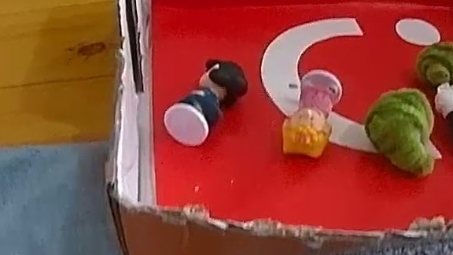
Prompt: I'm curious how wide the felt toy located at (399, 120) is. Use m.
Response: Around 0.030 metres.

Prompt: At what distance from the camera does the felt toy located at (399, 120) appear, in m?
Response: Around 0.204 metres.

